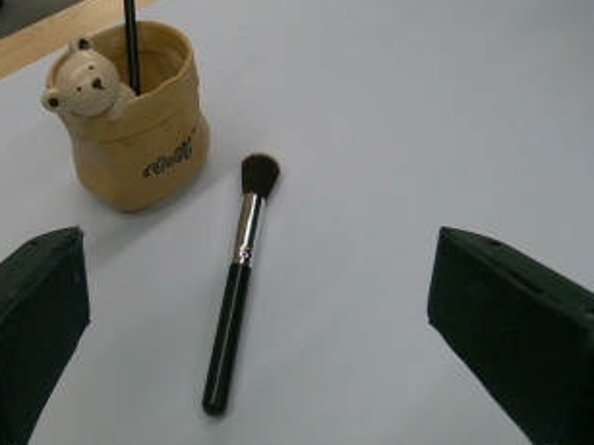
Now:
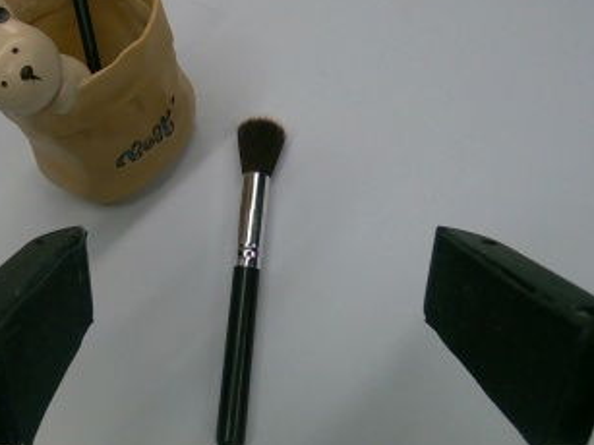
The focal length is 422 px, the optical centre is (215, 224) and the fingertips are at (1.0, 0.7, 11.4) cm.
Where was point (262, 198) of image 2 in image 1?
[258, 213]
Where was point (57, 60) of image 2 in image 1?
[116, 81]
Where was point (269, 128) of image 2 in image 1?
[268, 162]
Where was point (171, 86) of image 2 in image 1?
[193, 119]
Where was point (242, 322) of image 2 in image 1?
[234, 306]
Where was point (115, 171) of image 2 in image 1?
[141, 179]
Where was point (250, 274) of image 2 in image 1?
[243, 271]
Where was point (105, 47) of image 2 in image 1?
[145, 86]
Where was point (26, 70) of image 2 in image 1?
[96, 81]
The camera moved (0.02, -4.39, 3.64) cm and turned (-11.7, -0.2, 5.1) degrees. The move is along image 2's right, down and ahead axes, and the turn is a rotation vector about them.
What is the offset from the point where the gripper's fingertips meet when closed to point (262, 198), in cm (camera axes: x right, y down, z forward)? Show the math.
In image 1: (258, 213)
Lens distortion: small
With the camera's turn undone = (258, 213) rotated by (11.7, 0.2, -5.1) degrees = (256, 121)
Disparity in y = 121 - 198 = -77 px
Pixels from centre = 121 - 224 = -103 px
Depth = (focal length * move down - pixels from centre * move ahead) / disparity = (422 * (-4.39) - (-103) * 3.64) / (-77) = (-1852.58 - (-374.92)) / (-77) = -1477.66 / (-77) = 19.2 cm
Right of the camera = (x - centre x) * depth / focal length = (262 - 215) * 19.2 / 422 = 2.1 cm
Down from the camera = (y - centre y) * depth / focal length = (198 - 224) * 19.2 / 422 = -1.2 cm
Offset = (right, down, depth) - fingertips = (2.1, -1.2, 19.2) - (1.0, 0.7, 11.4) = (1.1, -1.9, 7.8) cm
Between the fingers? no
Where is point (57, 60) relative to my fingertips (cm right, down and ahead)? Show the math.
In image 1: (116, 81)
Lens distortion: small
With the camera's turn undone = (116, 81) rotated by (11.7, 0.2, -5.1) degrees = (91, -13)
Disparity in y = -13 - 60 = -73 px
Pixels from centre = -13 - 224 = -237 px
Depth = (focal length * move down - pixels from centre * move ahead) / disparity = (422 * (-4.39) - (-237) * 3.64) / (-73) = (-1852.58 - (-862.68)) / (-73) = -989.9 / (-73) = 13.6 cm
Right of the camera = (x - centre x) * depth / focal length = (57 - 215) * 13.6 / 422 = -5.1 cm
Down from the camera = (y - centre y) * depth / focal length = (60 - 224) * 13.6 / 422 = -5.3 cm
Offset = (right, down, depth) - fingertips = (-5.1, -5.3, 13.6) - (1.0, 0.7, 11.4) = (-6.1, -6.0, 2.2) cm
Between the fingers? no
